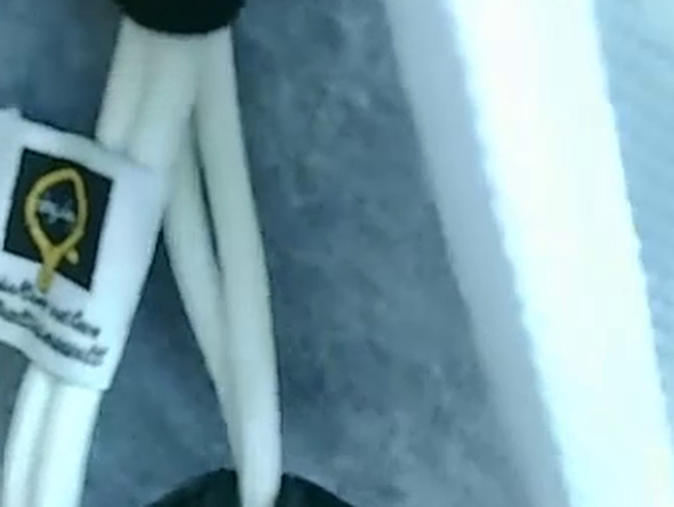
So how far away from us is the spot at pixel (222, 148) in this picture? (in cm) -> 11.6
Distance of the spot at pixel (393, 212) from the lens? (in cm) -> 12.0
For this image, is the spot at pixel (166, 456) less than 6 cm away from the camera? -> no
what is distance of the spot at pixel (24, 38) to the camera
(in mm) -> 116
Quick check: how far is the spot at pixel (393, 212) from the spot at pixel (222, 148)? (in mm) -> 24
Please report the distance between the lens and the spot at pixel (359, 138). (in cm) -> 11.8
